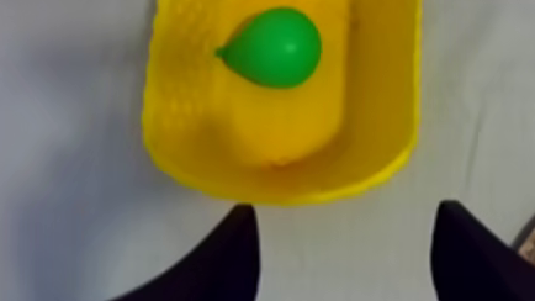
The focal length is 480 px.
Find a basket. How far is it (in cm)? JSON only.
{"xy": [298, 146], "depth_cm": 42.6}
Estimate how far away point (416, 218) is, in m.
0.43
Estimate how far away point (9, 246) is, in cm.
39.7
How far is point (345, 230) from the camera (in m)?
0.43
